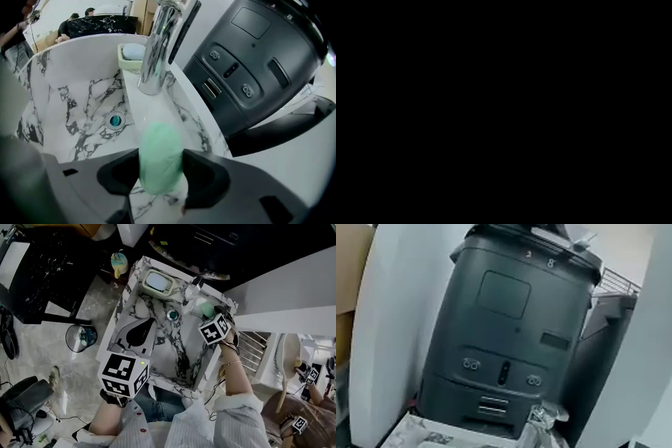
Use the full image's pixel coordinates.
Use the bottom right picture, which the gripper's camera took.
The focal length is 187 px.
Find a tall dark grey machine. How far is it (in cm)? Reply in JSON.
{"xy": [515, 329], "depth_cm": 61.6}
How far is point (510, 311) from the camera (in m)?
0.597
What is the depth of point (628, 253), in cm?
470.8
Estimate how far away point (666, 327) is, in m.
0.433
